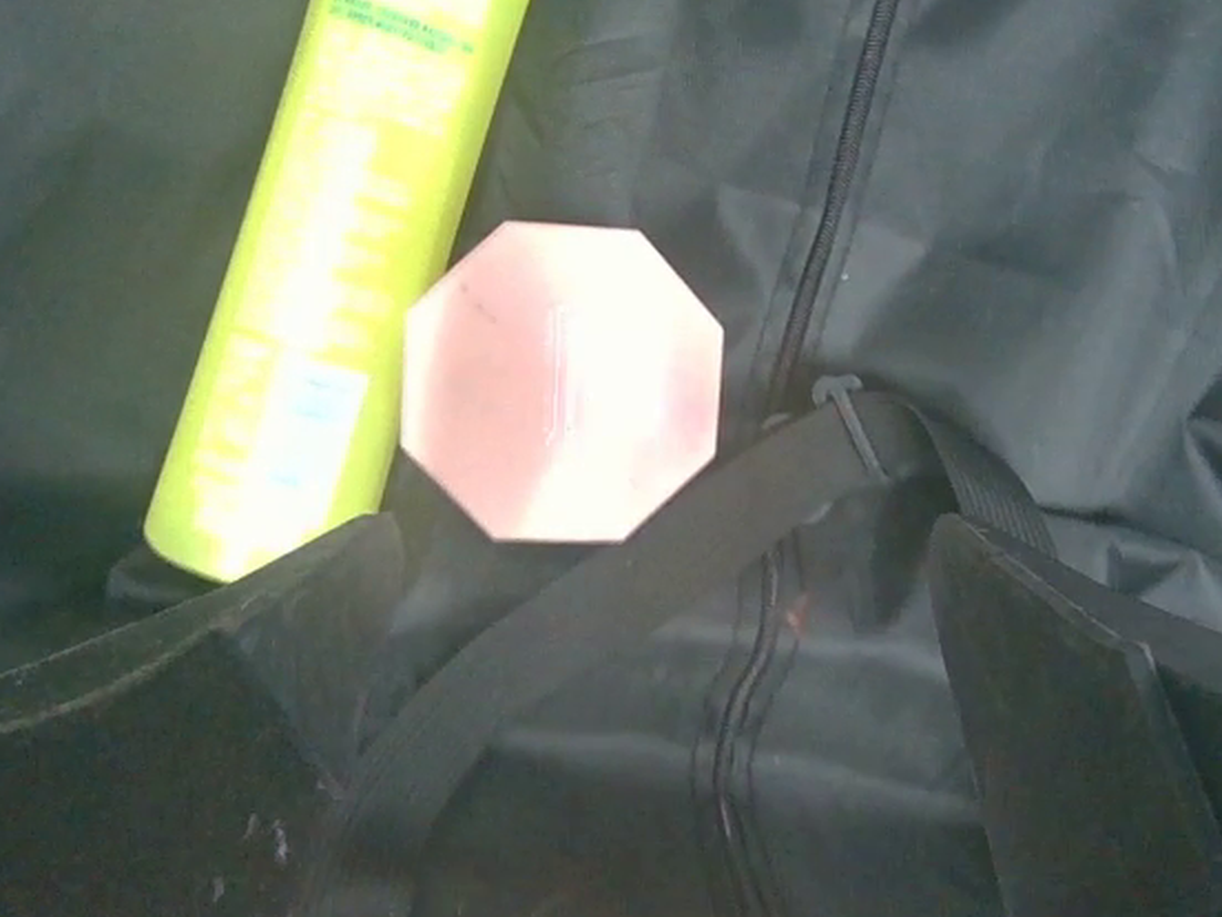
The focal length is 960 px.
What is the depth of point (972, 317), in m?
0.249
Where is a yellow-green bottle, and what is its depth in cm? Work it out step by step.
Pixel: (277, 457)
Edges: (255, 185), (450, 246)
Span in the image = sqrt((450 - 255)^2 + (246 - 185)^2) = 204 px
Physical span: about 4.2 cm
Depth = focal length * physical span / span in the image = 960 * 4.2 / 204 = 19.8 cm
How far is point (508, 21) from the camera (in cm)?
20.8
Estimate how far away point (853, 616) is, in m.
0.232
